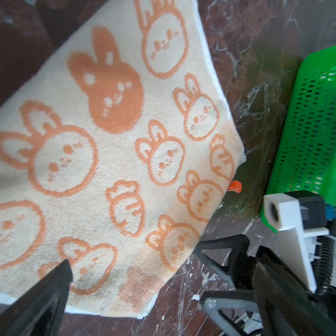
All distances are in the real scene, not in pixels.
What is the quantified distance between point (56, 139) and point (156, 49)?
0.103 metres

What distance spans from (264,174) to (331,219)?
0.166 meters

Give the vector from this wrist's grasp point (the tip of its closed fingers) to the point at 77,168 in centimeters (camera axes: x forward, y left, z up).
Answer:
(4.8, 6.5, 5.0)

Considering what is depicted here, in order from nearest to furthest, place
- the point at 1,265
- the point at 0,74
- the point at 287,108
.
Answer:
the point at 0,74 → the point at 1,265 → the point at 287,108

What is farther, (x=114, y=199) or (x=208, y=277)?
(x=208, y=277)

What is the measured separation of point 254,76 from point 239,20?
7.2cm

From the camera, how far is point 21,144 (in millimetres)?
116

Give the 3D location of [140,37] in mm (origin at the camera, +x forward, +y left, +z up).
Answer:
(146, 22, 95)

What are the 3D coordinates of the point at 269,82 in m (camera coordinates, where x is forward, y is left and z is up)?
(0.295, -0.155, 0.122)

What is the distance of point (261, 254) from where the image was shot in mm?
258

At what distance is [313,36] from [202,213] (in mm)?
369

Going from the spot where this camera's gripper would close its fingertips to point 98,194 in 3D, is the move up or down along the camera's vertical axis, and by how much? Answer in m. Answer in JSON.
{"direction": "up", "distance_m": 0.030}

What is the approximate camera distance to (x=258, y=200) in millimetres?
385

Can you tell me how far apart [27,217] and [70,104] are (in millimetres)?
80

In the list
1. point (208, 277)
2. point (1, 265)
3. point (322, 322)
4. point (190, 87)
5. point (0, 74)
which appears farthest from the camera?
point (208, 277)

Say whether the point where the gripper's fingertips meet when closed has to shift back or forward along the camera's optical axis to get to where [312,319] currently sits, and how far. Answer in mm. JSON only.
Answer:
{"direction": "back", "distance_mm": 32}

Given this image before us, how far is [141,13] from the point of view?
0.467 feet

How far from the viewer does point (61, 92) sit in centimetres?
12.3

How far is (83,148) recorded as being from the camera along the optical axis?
142 millimetres

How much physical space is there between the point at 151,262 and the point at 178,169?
99mm

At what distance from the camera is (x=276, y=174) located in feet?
1.198

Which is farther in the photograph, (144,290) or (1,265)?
(144,290)

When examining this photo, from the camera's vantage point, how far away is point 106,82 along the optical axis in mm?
137

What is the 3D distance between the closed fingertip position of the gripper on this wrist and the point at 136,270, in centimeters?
11.9

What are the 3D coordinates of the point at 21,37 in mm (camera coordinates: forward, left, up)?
(106, 85, 71)

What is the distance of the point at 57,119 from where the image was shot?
0.408ft

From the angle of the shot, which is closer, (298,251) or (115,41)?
(115,41)
